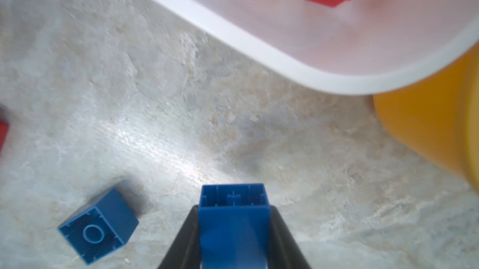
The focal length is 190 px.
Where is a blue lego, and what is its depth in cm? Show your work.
Position in the image: (97, 230)
Endpoints: (85, 205), (115, 249)
Size in pixels = sqrt((115 - 85)^2 + (249 - 205)^2) = 53 px
True size: about 3.4 cm
Depth = focal length * true size / size in pixels = 190 * 3.4 / 53 = 12.2 cm
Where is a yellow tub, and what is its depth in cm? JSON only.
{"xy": [450, 115], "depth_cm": 6.7}
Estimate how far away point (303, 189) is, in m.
0.140
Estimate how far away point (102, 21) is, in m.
0.118
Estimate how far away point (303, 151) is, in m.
0.134
